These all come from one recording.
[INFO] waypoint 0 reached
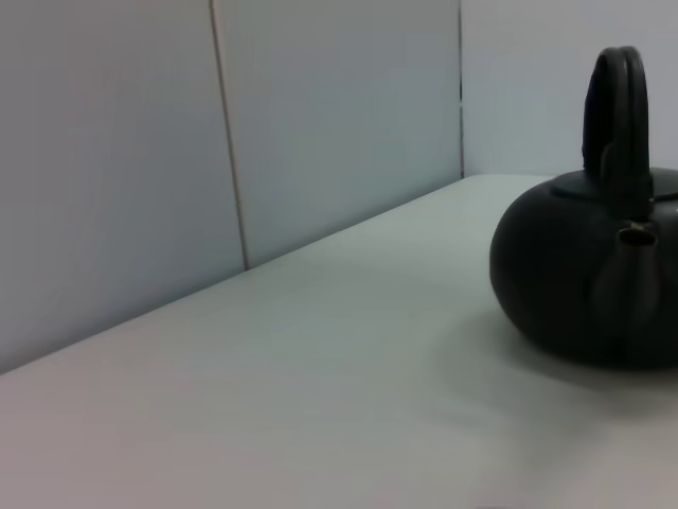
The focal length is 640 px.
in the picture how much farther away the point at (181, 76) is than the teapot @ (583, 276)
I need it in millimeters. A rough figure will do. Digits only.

168

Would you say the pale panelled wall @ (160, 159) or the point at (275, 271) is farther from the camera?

point at (275, 271)

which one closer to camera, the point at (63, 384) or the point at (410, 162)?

point at (63, 384)

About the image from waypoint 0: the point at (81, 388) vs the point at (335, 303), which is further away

point at (335, 303)

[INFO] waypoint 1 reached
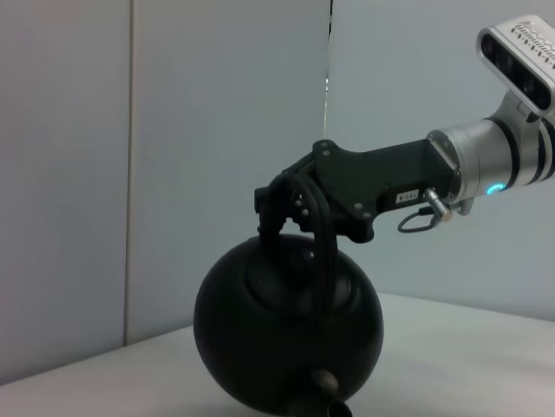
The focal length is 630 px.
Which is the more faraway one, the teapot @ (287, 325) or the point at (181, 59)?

point at (181, 59)

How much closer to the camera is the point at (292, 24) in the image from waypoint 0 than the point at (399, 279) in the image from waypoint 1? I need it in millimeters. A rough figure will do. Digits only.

376

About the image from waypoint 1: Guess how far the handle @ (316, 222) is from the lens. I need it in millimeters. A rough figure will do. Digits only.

385

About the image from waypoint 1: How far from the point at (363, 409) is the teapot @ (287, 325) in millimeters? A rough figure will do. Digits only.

166

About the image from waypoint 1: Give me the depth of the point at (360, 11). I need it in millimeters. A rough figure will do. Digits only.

931

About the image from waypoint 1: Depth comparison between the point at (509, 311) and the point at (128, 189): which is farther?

point at (509, 311)

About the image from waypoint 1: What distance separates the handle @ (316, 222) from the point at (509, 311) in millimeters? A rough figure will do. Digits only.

564

